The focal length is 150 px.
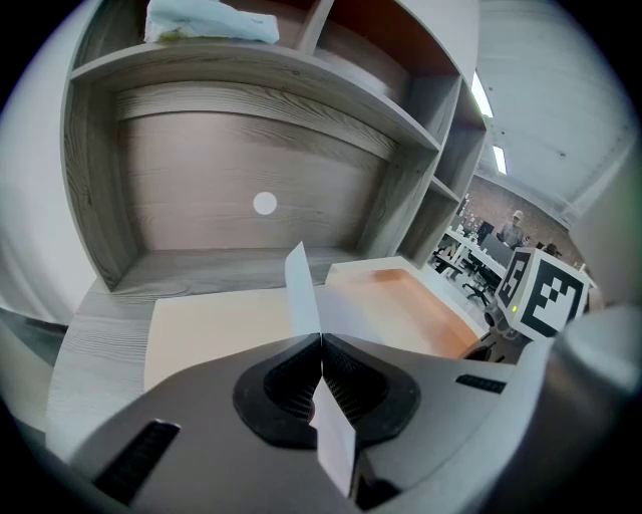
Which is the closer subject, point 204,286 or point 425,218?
point 204,286

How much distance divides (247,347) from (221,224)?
0.253 metres

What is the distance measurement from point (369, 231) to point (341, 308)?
267 millimetres

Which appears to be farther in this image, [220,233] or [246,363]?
[220,233]

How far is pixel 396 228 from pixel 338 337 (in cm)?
33.9

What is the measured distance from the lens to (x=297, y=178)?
0.298 metres

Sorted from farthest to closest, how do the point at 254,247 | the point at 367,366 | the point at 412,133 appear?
1. the point at 254,247
2. the point at 412,133
3. the point at 367,366

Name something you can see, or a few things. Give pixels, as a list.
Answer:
- shelf (251,80)

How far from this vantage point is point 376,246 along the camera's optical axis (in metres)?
0.418

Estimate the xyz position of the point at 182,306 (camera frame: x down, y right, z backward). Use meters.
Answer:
(0.070, -0.200, -0.170)

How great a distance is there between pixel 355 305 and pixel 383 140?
382 millimetres

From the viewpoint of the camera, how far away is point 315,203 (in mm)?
350

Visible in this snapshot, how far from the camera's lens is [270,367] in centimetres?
6.3

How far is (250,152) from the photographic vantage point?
0.759ft

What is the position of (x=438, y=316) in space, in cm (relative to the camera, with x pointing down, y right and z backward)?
(13.8, 28.0, -29.0)

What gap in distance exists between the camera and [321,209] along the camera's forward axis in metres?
0.365

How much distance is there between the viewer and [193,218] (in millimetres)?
252

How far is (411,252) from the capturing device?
0.560 m
